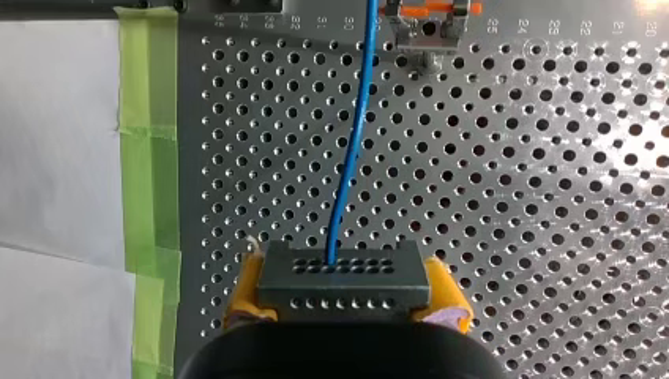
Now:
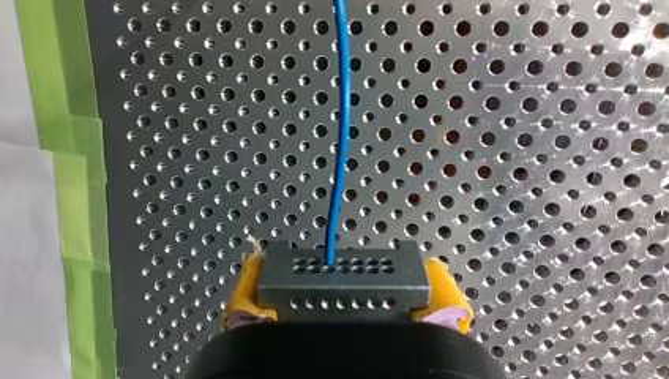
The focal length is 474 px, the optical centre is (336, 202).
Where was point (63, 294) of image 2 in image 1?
out of view
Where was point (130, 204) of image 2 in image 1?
[197, 320]
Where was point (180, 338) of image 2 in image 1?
out of view
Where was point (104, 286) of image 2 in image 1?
out of view
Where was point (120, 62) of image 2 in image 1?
[202, 210]
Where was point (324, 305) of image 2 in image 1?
moved
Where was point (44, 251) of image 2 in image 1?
[116, 354]
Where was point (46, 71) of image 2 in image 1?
[140, 212]
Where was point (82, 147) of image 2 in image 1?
[162, 272]
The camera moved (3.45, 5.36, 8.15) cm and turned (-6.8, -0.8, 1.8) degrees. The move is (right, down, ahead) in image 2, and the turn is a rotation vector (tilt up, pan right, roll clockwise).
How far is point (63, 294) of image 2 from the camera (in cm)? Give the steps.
Same point in image 1: out of view, so can't triangulate
Depth by eye ~ 37.3 cm
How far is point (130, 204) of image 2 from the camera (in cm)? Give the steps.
Same point in image 1: (197, 320)
Lens distortion: small
Corrected for the turn = (197, 320) rotated by (6.8, 0.8, -1.8) degrees = (210, 265)
Parallax in x = 210 - 130 = 80 px
Pixels from centre = 210 - 336 = -126 px
Depth = (focal length * move right - pixels from centre * move ahead) / parallax = (474 * 3.45 - (-126) * 8.15) / 80 = (1635.3 - (-1026.9)) / 80 = 2662.2 / 80 = 33.3 cm
